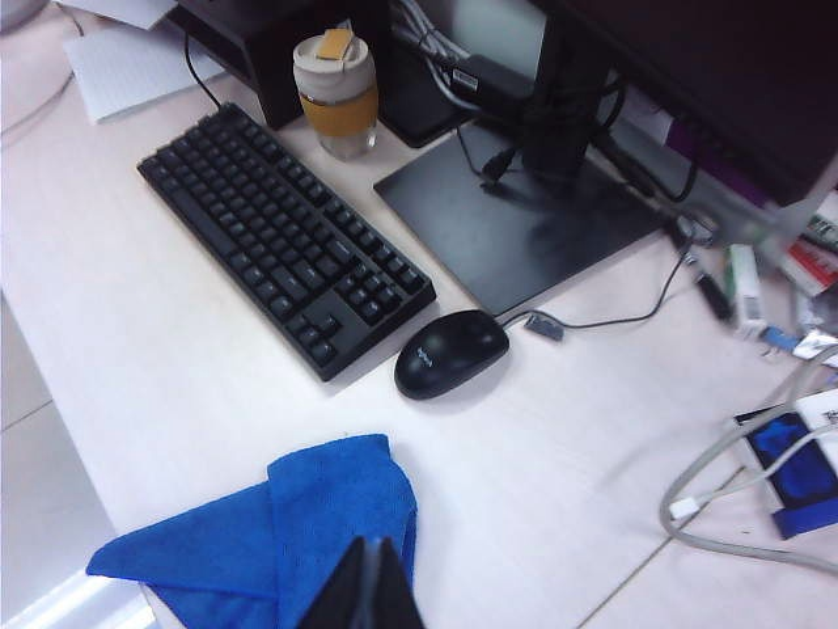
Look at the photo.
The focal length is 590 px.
Range to the keyboard @ (324, 275) in centimeters? Number only.
57.2

Range to the black mouse @ (464, 341) in centimeters? Number only.
52.9

What is the true length of the black mouse @ (464, 341), not its size in pixels in centimeters? Number only.
10.8

Tell me how wide the keyboard @ (324, 275) is. [centimeters] Number only.
13.5

